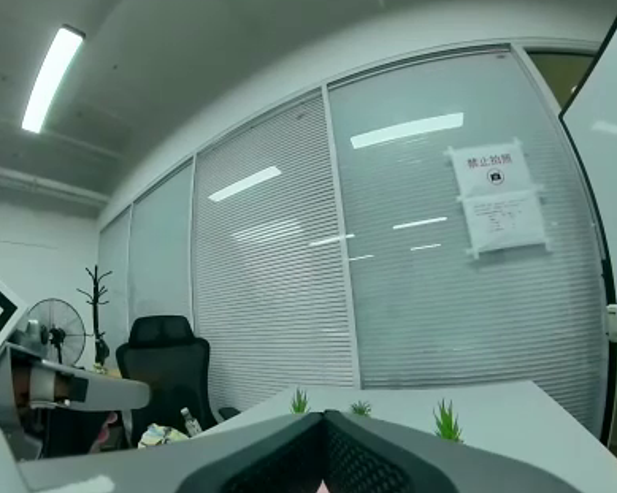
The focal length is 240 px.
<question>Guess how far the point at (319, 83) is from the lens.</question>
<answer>53.9 inches</answer>
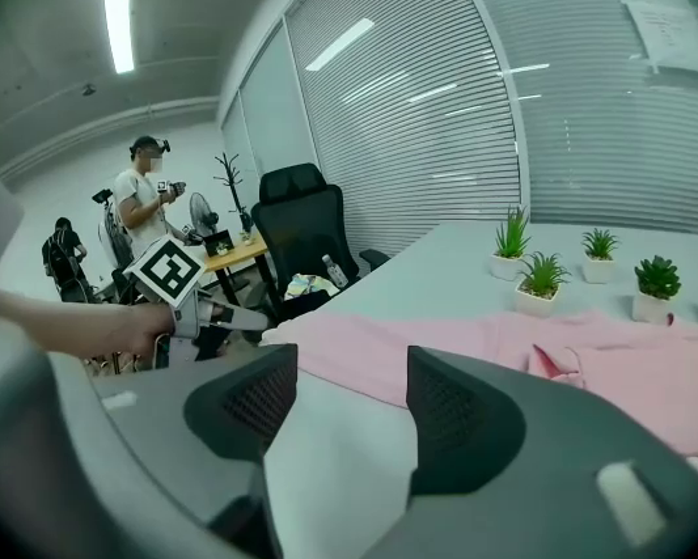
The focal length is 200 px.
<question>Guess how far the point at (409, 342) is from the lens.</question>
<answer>10.1 inches</answer>
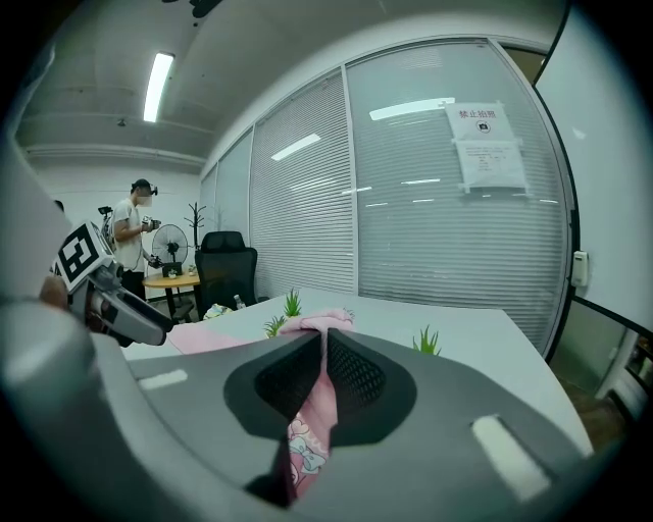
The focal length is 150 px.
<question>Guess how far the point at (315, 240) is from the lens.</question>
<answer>38.0 inches</answer>
